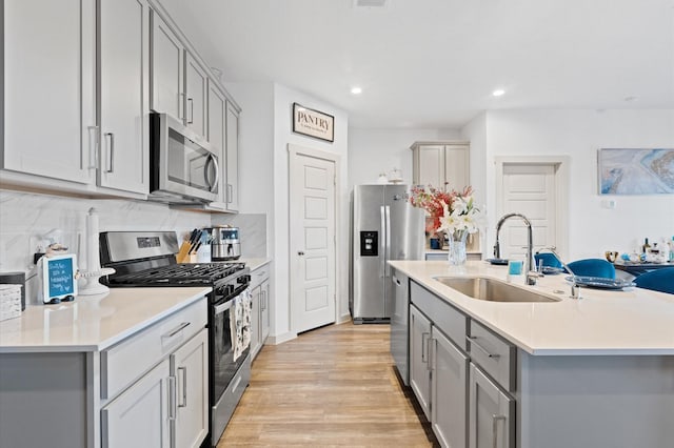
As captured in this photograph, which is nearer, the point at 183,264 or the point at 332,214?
the point at 183,264

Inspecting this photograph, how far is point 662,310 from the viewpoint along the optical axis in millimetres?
1391

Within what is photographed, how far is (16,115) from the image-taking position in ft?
3.65

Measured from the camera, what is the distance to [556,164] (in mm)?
4859

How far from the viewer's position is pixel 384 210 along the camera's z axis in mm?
4703

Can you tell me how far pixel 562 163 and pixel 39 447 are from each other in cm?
555

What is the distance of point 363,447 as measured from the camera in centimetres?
200

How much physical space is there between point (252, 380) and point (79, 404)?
2000mm

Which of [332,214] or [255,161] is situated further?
[332,214]

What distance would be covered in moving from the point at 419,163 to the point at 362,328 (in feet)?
8.31

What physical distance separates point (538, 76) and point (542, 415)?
371cm

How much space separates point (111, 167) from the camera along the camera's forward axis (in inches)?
62.1

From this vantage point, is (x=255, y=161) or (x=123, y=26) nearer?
(x=123, y=26)

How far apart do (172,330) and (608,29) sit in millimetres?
3669

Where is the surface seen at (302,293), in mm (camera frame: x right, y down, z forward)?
(-391, 801, 4152)

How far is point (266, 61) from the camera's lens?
3.39 metres

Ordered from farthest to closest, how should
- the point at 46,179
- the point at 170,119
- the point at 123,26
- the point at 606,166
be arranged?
the point at 606,166 > the point at 170,119 > the point at 123,26 > the point at 46,179

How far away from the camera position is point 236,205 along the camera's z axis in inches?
146

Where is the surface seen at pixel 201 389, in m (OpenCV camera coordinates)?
(-0.67, 0.82, 1.80)

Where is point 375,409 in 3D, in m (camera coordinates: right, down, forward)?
(0.26, 1.24, 2.41)

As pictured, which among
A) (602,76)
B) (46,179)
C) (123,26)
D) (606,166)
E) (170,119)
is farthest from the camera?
(606,166)

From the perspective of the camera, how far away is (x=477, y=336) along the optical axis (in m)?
1.38

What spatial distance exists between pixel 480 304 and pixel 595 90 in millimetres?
4001
